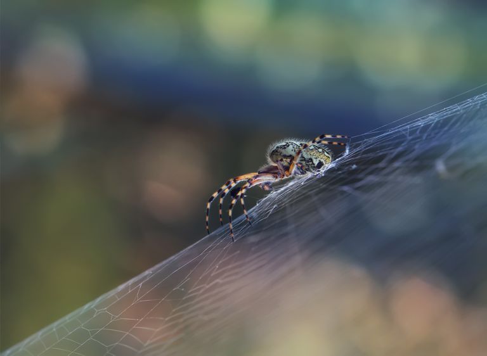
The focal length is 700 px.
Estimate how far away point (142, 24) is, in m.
0.144
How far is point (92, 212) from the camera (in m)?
0.162
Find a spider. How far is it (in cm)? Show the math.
Location: (277, 171)
Edges: (206, 213), (345, 135)
Size in the image = sqrt((345 - 206)**2 + (213 - 135)**2) = 159 px
Real size ~ 2.8 cm
Distance from the camera = focal length * real size / size in the image = 700 * 2.8 / 159 = 12.3 cm
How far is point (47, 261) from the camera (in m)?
0.157
